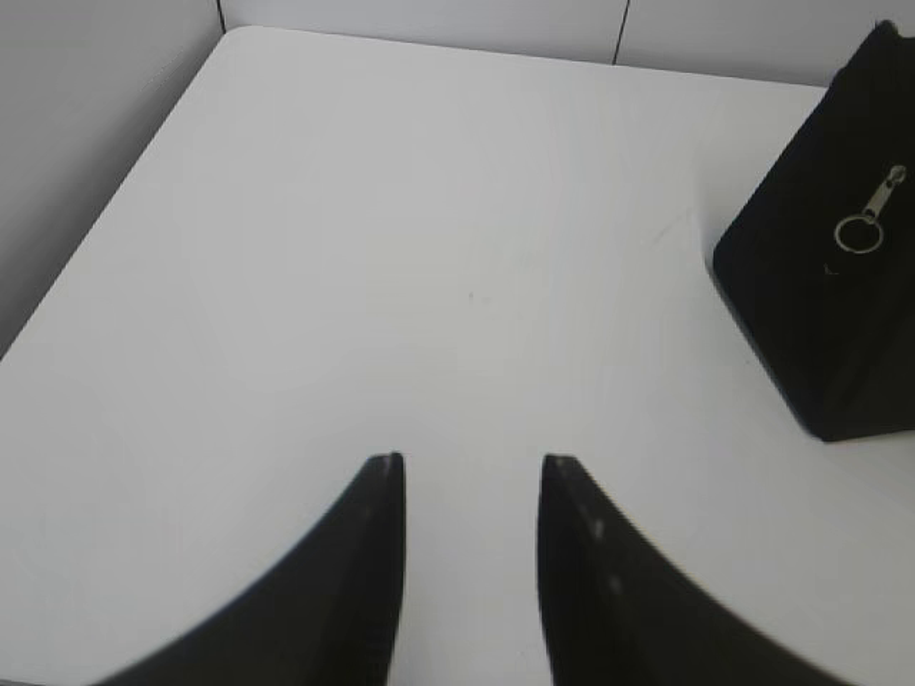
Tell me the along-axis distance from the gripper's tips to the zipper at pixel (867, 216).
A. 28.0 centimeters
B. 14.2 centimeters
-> A
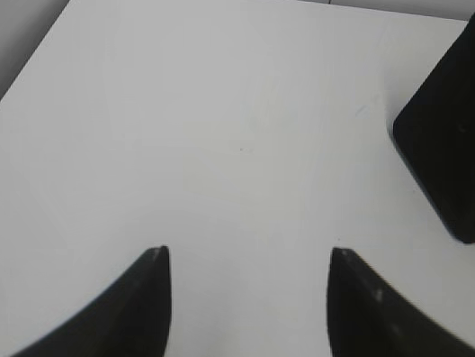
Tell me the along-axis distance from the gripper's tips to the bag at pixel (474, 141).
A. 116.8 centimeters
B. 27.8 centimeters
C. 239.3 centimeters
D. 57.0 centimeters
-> B
